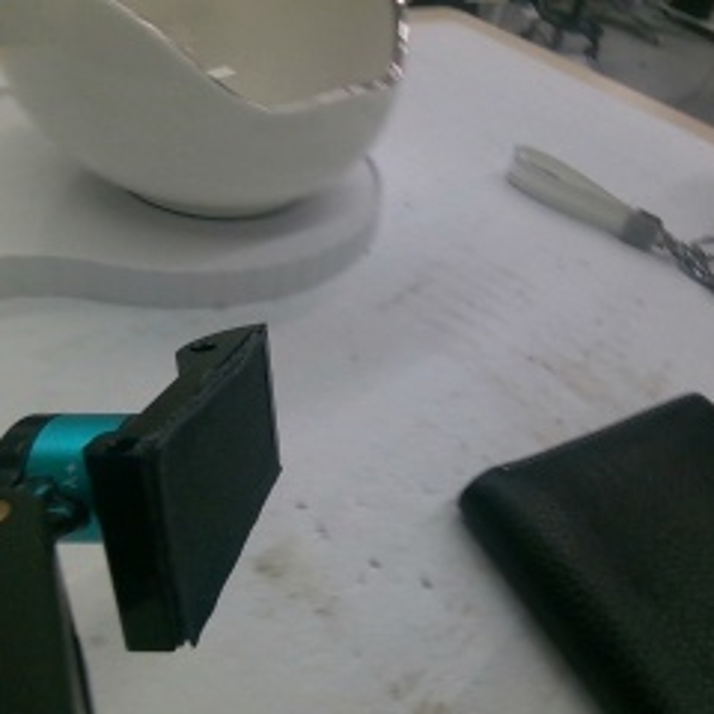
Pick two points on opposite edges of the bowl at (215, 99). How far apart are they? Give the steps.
Real span ≈ 11.4 cm
Edges: (25, 108), (388, 108)
Apparent span = 388 - 25 = 363 px
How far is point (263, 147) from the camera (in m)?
0.198
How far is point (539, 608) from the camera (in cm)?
16.2
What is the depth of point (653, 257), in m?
0.332
